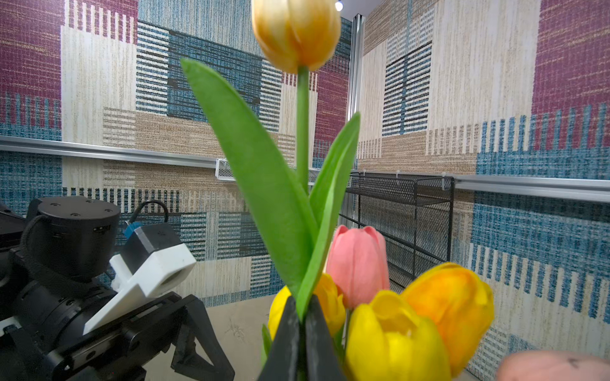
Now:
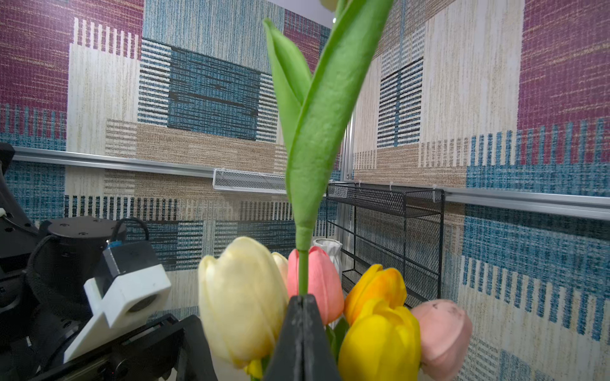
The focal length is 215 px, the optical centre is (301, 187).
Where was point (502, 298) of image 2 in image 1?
[512, 284]
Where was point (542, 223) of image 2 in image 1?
[555, 209]
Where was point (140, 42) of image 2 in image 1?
[136, 25]
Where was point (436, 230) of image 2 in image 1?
[444, 219]
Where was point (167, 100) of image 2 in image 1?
[166, 88]
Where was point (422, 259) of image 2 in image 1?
[429, 247]
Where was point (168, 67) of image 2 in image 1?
[166, 52]
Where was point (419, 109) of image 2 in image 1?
[427, 95]
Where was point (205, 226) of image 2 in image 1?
[208, 218]
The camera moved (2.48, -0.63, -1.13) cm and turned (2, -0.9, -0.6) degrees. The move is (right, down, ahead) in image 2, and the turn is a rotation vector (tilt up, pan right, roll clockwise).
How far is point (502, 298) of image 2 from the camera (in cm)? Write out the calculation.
Match in image 1: (512, 284)
Lens distortion: small, but non-square pixels can throw off triangulation
Depth ≈ 42.1 cm
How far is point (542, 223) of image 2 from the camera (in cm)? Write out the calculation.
Match in image 1: (555, 209)
Lens distortion: small
Without the rotation = (555, 209) rotated by (-2, 0.9, 0.6) degrees = (564, 220)
Shift in x = 564 - 542 = 22 px
Pixels from centre = 564 - 301 = 263 px
Depth = (focal length × move right - pixels from centre × move ahead) / shift = (215 × 2.48 - 263 × (-1.13)) / 22 = (533.2 - (-297.19)) / 22 = 830.39 / 22 = 37.7 cm
